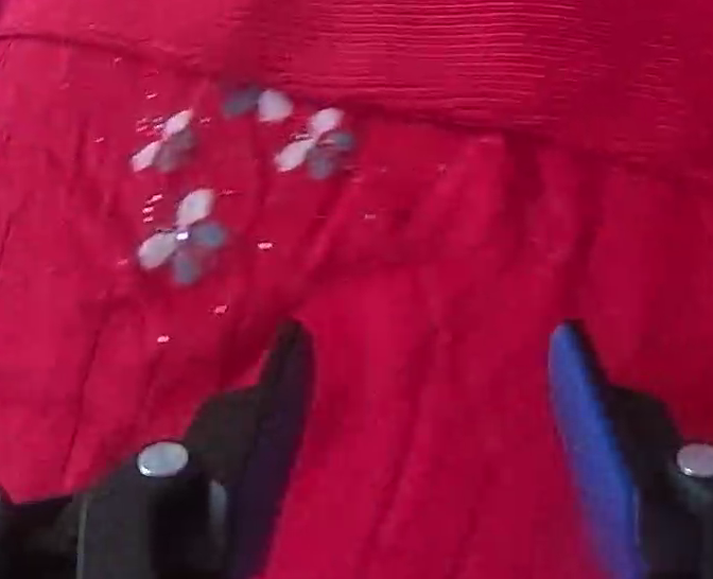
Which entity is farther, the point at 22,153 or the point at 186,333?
the point at 22,153

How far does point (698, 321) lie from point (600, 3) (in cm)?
9.5

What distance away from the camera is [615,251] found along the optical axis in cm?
15.9

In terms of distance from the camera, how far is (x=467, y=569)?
0.515ft

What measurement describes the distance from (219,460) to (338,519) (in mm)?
94

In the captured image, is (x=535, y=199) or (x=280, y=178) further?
(x=280, y=178)

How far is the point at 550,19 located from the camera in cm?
16.8

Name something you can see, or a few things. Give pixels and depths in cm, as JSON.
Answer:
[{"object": "red knit sweater", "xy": [430, 249], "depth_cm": 17.6}]

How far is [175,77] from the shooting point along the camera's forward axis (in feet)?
0.71

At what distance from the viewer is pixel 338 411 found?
177 mm

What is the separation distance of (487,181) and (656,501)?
0.379 ft

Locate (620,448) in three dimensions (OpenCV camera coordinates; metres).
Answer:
(0.036, 0.023, 0.084)

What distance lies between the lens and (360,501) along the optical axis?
17.0 cm

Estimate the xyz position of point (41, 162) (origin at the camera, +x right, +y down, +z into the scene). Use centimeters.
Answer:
(-12.3, -4.4, 22.9)

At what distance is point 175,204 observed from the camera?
0.21m

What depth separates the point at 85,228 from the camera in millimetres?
216

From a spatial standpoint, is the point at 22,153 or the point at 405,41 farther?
the point at 22,153

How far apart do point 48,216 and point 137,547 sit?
0.607 feet
